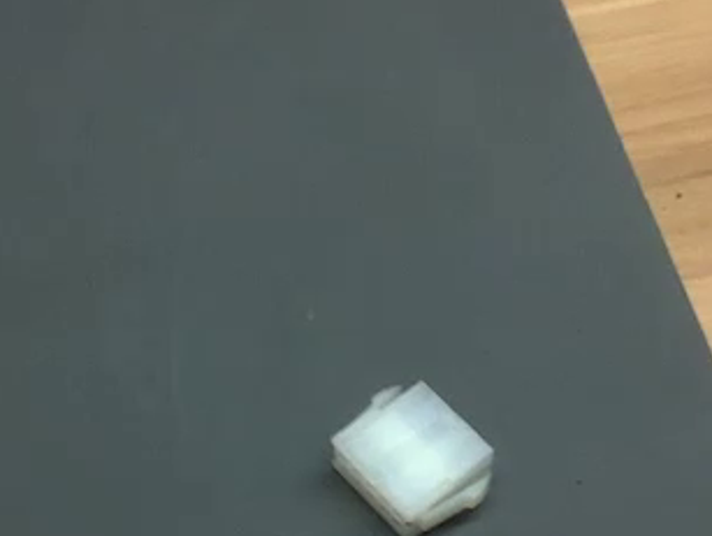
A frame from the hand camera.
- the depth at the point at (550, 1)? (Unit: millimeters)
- 374 millimeters.
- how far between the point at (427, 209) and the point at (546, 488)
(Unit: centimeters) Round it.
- 8 centimeters.
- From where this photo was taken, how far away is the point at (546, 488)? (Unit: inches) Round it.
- 11 inches.
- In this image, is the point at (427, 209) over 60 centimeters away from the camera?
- No.
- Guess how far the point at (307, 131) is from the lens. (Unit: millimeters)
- 349 millimeters.
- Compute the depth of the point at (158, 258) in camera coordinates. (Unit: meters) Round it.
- 0.33 meters.
